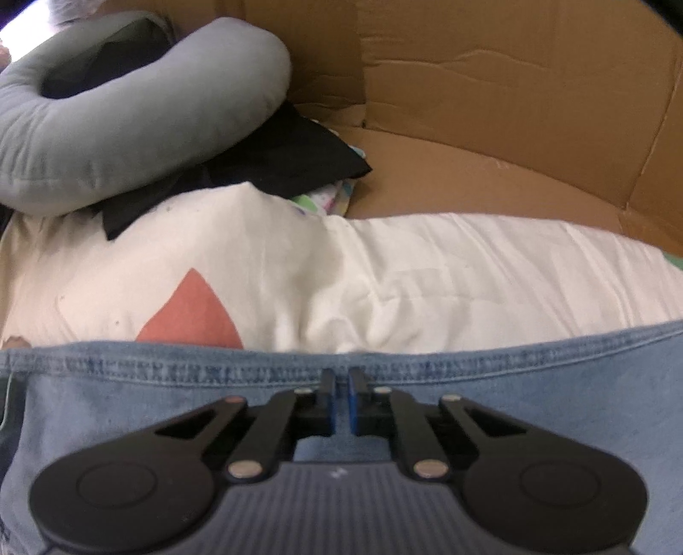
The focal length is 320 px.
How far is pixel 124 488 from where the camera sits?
4.3cm

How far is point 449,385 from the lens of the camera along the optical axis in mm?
137

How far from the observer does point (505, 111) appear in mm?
230

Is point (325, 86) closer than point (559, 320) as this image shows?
No

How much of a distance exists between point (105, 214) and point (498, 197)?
0.983 feet

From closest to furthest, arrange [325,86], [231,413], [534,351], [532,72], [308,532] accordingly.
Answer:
[308,532] → [231,413] → [534,351] → [532,72] → [325,86]

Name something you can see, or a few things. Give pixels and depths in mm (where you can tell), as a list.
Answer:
- grey neck pillow (128,120): 136 mm
- white cloth (427,278)
- light blue denim garment (512,384): 135 mm
- black cloth (299,158): 221 mm

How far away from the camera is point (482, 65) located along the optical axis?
0.204 m

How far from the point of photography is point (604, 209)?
218mm

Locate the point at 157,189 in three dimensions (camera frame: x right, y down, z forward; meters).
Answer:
(-0.117, -0.066, 0.166)

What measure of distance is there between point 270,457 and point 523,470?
0.056 meters

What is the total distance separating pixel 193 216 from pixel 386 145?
20.8cm

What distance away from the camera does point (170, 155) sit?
0.166m

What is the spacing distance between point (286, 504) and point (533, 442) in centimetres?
5.9

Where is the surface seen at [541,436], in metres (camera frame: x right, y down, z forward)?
(0.051, 0.036, 0.063)

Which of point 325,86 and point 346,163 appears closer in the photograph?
point 346,163

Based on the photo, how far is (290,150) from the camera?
0.737 ft

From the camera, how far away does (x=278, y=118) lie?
0.246 m
